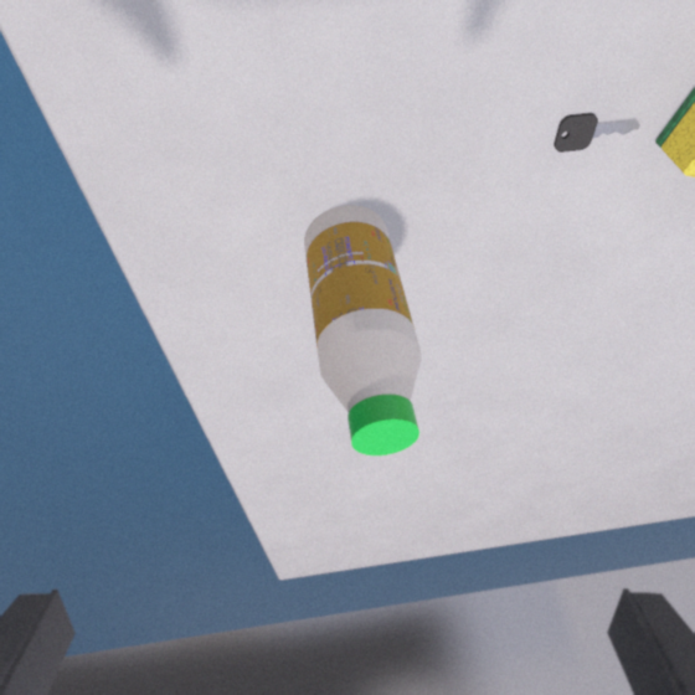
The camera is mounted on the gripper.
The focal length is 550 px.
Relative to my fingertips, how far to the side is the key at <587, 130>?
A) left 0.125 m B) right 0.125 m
B) right 0.125 m
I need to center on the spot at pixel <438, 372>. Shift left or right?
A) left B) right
B) right
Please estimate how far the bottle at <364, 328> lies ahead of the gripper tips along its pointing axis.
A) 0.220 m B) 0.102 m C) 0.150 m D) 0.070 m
C) 0.150 m
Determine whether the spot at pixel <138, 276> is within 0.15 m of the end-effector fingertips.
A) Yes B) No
B) No
